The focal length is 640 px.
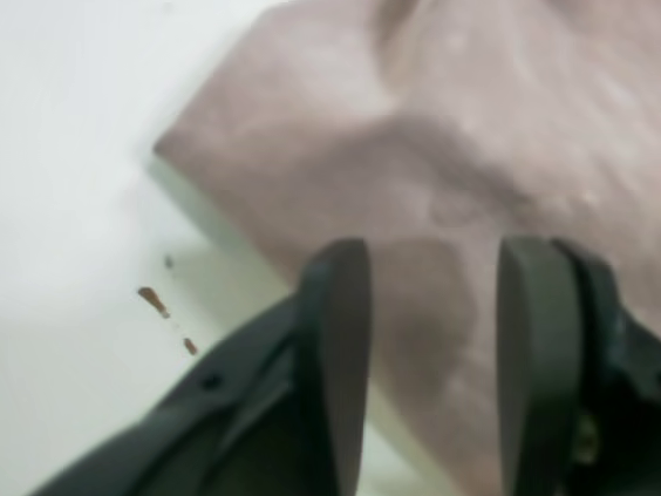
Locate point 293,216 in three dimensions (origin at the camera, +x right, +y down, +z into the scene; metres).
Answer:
(-0.008, -0.008, 0.169)

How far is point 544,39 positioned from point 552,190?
0.126 ft

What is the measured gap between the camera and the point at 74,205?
0.185 metres

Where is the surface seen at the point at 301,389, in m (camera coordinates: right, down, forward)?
(-0.004, 0.019, 0.088)

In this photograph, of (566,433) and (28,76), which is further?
(28,76)

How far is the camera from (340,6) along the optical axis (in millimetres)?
169

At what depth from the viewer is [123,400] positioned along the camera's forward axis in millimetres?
186

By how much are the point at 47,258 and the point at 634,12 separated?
0.168 m

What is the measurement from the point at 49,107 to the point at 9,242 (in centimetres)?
3.7

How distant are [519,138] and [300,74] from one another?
0.188 feet

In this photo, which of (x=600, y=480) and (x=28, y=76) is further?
(x=28, y=76)

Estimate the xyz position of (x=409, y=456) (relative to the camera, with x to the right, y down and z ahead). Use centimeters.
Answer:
(2.2, 5.9, 17.5)

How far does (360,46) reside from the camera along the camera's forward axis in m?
0.168

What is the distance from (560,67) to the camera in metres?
0.160

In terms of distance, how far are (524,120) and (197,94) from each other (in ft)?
0.273

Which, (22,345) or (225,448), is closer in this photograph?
(225,448)

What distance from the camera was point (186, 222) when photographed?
18.1 centimetres

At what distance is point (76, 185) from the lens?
0.185m

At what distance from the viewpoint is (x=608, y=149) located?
0.158 meters

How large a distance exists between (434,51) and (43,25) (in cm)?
10.0

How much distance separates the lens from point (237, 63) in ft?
0.568
